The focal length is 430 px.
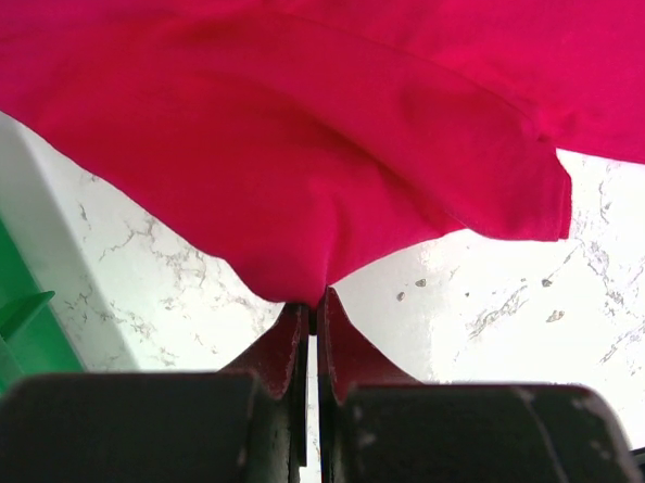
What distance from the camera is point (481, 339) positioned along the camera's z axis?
23.5 centimetres

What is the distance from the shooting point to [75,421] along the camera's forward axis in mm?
31

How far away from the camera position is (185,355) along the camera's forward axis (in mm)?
212

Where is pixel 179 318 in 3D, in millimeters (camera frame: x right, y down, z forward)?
(-68, 37, 203)

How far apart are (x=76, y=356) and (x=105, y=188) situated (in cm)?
8.6

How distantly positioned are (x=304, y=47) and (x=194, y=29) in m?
0.039

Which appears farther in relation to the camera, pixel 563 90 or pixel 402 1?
pixel 563 90

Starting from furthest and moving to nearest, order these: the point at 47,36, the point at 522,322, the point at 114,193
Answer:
the point at 522,322 → the point at 114,193 → the point at 47,36

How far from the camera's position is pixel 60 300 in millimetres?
190

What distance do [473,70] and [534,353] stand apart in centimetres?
16.6

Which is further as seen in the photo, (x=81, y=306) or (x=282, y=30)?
(x=81, y=306)

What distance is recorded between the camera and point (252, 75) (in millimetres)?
156

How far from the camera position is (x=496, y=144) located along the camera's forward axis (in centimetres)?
17.8

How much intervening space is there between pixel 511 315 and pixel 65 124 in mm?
227

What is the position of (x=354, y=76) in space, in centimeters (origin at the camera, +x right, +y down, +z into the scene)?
(1.2, -6.3, 16.3)

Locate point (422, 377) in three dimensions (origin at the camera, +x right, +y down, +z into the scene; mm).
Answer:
(57, 77, 241)

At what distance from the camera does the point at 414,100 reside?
17.0cm

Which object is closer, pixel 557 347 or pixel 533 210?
pixel 533 210

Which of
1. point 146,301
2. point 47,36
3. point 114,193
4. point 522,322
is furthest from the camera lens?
point 522,322

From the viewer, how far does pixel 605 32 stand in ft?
0.558

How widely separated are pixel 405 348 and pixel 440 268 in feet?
0.164

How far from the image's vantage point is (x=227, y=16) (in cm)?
14.8

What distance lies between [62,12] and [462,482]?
0.567 ft
